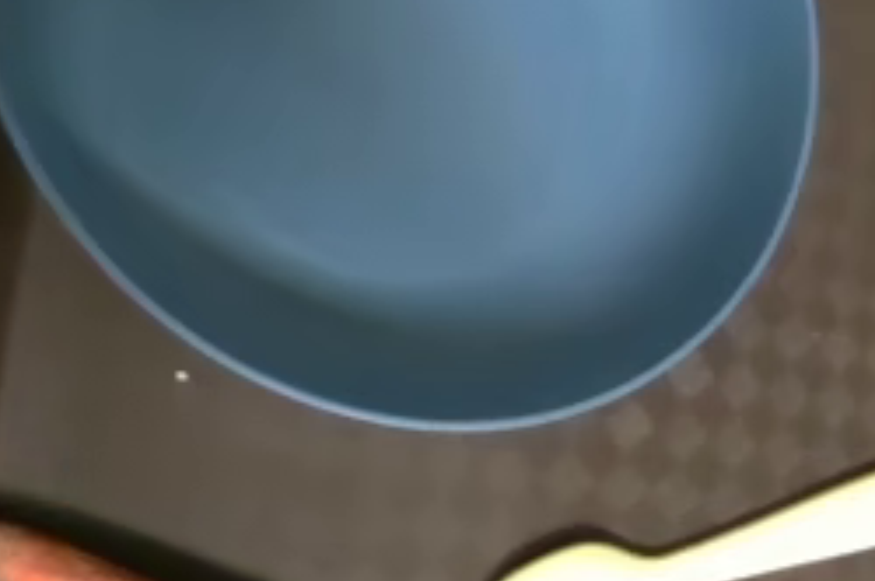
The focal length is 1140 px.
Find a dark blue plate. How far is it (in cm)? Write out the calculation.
Location: (397, 61)
Edges: (12, 129), (810, 129)
Size in pixels = 810 − 12 = 798 px
True size ≈ 19.2 cm
Distance = focal length × true size / size in pixels = 1140 × 19.2 / 798 = 27.4 cm
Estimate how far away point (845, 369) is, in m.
0.358
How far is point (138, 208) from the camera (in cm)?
26.4
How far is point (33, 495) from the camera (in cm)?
26.4
